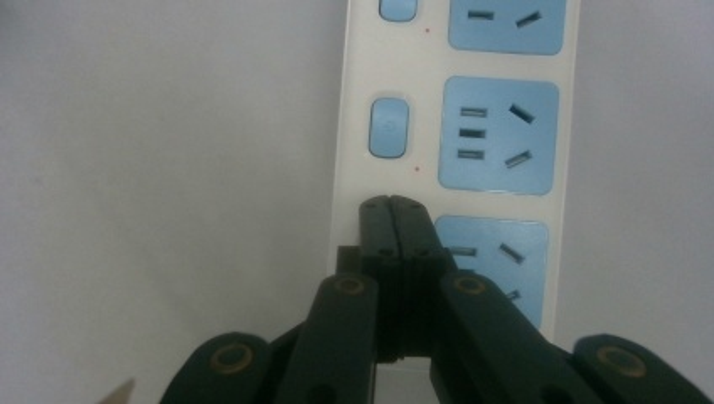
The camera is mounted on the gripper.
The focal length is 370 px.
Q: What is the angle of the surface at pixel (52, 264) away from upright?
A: 90°
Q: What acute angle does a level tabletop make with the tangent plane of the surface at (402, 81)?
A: 2°
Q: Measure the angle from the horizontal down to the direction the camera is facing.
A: 88°
